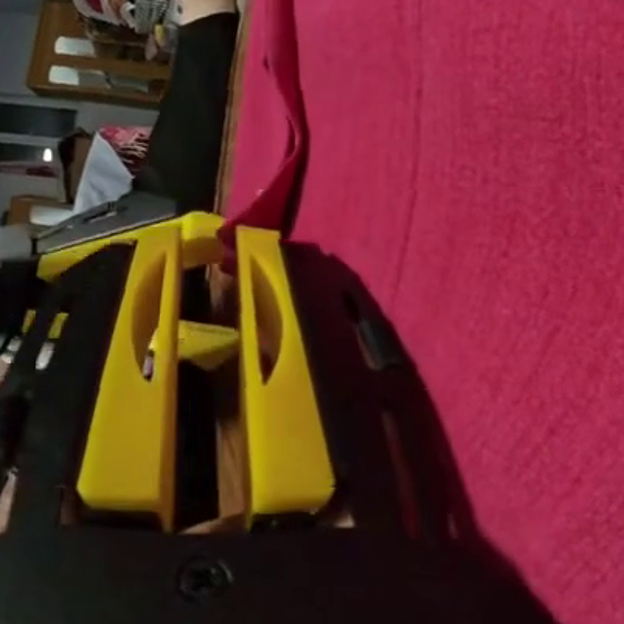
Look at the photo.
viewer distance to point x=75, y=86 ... 372 centimeters
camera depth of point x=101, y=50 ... 365 centimeters
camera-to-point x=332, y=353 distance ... 9 centimeters
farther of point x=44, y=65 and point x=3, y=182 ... point x=3, y=182
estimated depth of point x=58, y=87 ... 363 centimeters
